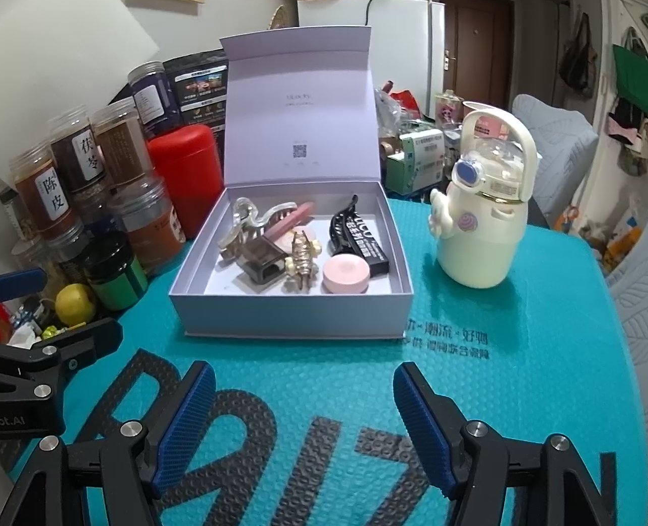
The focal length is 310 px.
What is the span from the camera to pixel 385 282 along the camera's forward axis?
0.339m

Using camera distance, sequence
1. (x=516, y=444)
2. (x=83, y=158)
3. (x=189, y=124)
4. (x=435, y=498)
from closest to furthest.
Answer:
1. (x=516, y=444)
2. (x=435, y=498)
3. (x=83, y=158)
4. (x=189, y=124)

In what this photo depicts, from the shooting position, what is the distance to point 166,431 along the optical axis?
0.067 metres

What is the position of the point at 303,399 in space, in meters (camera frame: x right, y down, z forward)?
(-0.016, 0.112, 0.237)

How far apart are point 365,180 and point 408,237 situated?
0.318 feet

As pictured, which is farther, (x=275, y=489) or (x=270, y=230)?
(x=270, y=230)

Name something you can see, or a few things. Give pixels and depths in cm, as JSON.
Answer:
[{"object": "round pink case", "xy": [346, 275], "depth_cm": 32.0}, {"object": "open lilac gift box", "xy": [291, 324], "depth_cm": 27.4}, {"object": "lemon", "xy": [74, 304], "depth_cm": 27.5}, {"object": "smoky square clip", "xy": [261, 258], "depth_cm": 32.6}, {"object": "red canister", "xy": [183, 175], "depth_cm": 36.5}, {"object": "cream character bottle", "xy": [487, 211], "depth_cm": 26.5}]

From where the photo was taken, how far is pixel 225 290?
33.7 cm

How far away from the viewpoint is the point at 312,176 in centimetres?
41.7

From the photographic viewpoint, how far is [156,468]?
5.6 centimetres

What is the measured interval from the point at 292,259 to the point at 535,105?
84.5 centimetres

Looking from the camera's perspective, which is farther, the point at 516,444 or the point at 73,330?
the point at 73,330

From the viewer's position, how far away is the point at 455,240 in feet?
1.001

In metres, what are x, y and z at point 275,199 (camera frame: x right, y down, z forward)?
(-0.068, -0.092, 0.433)

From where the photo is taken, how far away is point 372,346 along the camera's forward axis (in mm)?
279

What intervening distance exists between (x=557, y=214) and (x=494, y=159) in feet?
1.382

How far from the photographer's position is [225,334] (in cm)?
28.7

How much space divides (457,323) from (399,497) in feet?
0.598
